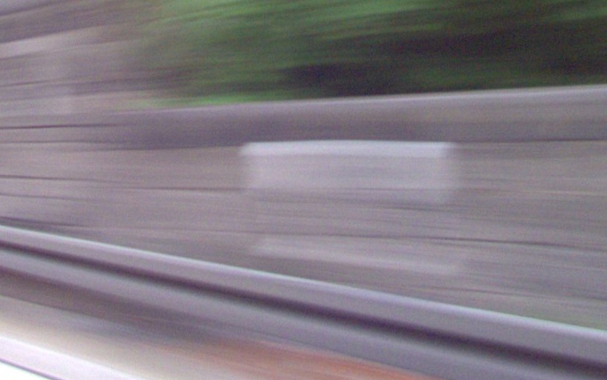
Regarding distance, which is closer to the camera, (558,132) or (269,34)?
(558,132)

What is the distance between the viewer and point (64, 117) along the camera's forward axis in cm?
527

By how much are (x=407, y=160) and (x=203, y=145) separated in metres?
1.30

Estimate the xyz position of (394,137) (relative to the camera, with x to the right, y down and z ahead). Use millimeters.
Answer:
(506, -299, 4404)

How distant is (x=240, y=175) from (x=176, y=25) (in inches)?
50.4

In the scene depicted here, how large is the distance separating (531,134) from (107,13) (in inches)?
112

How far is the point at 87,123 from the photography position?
5104 mm

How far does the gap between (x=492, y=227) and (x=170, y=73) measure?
2.32m

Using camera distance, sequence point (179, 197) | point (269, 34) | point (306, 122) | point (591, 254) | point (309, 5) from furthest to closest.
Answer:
point (309, 5)
point (269, 34)
point (179, 197)
point (306, 122)
point (591, 254)

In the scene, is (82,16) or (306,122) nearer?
(306,122)

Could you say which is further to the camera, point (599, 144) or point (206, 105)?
point (206, 105)

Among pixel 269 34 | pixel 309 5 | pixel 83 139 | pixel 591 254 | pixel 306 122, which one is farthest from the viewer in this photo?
pixel 309 5

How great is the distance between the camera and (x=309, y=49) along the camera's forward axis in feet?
21.1

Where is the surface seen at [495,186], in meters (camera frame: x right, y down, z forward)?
(0.99, -0.03, 4.20)

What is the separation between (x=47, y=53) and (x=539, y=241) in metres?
3.58

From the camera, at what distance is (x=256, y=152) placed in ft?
15.3

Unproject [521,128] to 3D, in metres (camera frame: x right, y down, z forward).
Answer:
(1.13, -0.33, 4.18)

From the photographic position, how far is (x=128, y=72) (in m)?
5.01

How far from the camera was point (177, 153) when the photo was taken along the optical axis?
191 inches

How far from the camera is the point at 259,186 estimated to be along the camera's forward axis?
4.67 m

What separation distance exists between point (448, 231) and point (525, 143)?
60 cm

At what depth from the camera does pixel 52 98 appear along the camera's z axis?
209 inches

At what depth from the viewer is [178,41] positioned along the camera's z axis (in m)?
5.15
